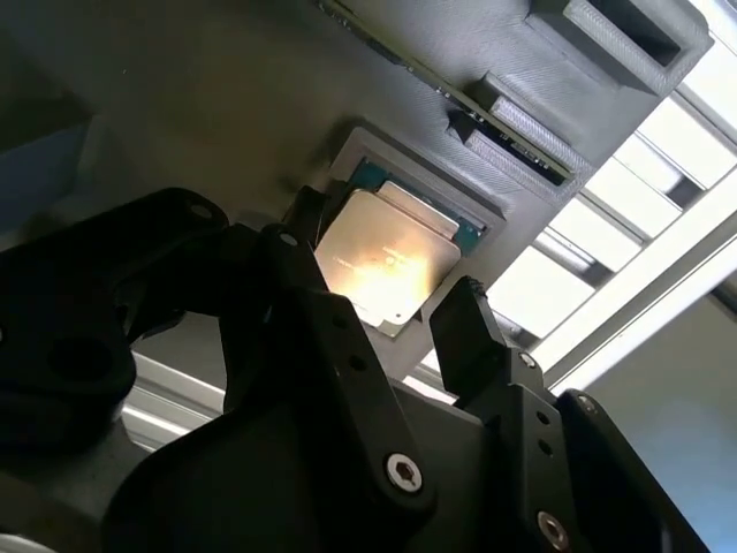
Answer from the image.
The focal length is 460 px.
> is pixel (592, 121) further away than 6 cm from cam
Yes
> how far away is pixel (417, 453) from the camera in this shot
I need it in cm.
6.8 cm
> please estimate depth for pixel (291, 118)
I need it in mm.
140 mm
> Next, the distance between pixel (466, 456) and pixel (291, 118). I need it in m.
0.108 m
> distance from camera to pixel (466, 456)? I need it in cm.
8.2 cm
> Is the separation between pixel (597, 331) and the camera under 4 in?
No
